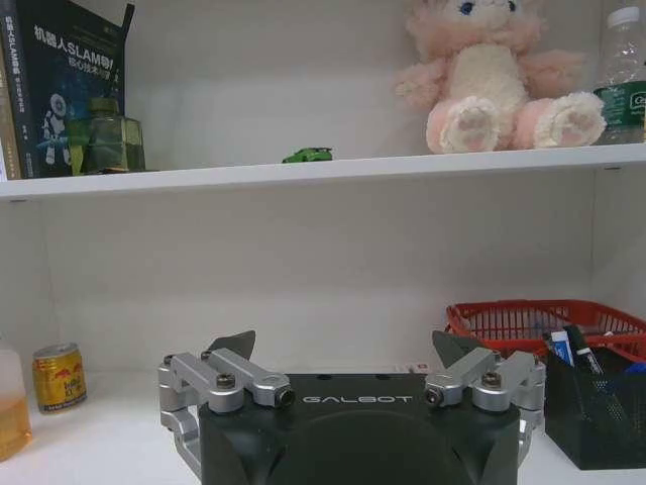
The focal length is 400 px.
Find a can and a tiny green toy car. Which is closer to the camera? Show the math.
Can: at (60, 375), depth ≈ 59.2 cm
Tiny green toy car: at (308, 154), depth ≈ 49.3 cm
Comparison: 49.3 < 59.2
Closer to the camera: tiny green toy car
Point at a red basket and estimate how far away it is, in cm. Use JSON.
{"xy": [545, 316], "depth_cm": 65.7}
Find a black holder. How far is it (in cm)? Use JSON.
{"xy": [596, 409], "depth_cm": 41.6}
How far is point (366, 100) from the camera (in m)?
0.64
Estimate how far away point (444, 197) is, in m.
0.66
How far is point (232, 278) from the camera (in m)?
0.70
